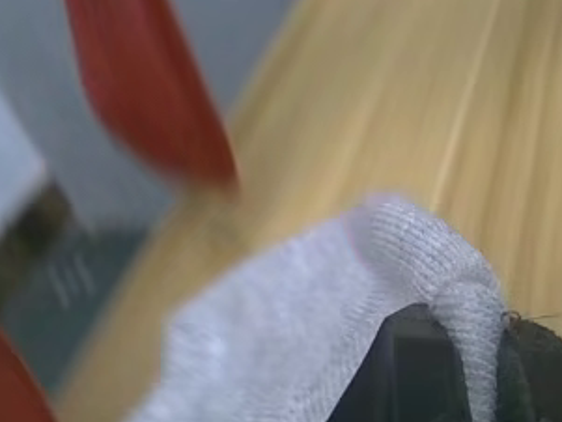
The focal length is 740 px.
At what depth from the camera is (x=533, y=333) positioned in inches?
3.08

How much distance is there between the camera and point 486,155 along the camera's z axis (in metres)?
0.30

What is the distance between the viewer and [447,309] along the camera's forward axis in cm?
8.6

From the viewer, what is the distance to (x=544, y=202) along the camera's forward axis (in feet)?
0.90

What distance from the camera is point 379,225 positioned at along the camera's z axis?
0.349ft

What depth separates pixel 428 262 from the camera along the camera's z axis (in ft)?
0.31

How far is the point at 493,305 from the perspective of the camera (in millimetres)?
85

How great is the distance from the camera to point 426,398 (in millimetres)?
68

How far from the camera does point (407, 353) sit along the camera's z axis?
2.93 inches
